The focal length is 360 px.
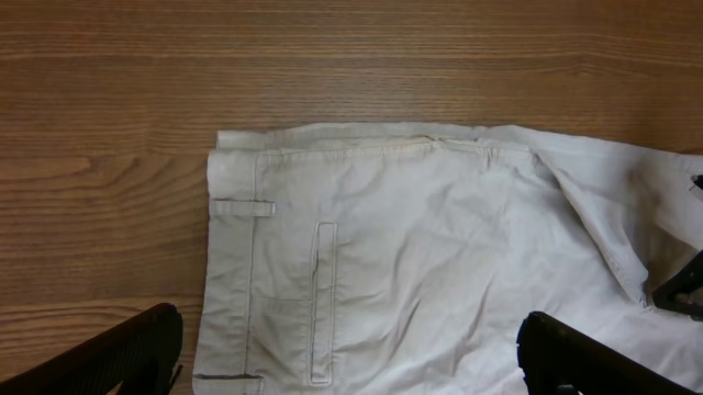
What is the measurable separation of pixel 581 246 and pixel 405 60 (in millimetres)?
260

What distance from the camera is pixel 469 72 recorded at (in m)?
0.361

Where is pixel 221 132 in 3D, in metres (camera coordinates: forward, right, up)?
(0.322, -0.120, 0.060)

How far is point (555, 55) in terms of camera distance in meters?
0.377

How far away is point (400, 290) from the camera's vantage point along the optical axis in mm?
327

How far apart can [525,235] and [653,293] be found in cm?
13.0

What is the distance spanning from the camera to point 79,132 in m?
0.304

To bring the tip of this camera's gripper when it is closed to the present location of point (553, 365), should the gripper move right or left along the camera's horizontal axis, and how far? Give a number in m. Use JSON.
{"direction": "right", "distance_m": 0.046}

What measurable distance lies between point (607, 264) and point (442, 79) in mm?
259

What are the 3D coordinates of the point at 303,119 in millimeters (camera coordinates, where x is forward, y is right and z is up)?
(334, -47, 74)

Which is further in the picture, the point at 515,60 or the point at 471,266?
the point at 515,60

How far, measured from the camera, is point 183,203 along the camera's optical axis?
31.6cm

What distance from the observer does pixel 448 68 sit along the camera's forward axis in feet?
1.174

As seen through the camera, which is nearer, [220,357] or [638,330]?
[220,357]

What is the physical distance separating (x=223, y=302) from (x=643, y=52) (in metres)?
0.515

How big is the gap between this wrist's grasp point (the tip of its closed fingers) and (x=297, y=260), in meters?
0.241

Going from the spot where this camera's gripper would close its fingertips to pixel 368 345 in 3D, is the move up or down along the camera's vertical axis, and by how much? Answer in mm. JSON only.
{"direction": "down", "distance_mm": 97}

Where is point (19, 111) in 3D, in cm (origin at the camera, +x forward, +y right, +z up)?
(29.8, -28.2, 7.3)

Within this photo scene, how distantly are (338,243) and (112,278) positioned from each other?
0.198 m

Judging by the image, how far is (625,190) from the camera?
15.11 inches

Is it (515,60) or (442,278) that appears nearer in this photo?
(442,278)

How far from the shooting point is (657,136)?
1.295 ft

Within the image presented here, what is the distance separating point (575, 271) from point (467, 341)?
137mm

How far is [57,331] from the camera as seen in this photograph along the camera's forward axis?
297mm

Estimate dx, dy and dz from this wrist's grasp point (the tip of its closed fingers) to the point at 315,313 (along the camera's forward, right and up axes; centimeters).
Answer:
(23.1, -3.4, -7.1)
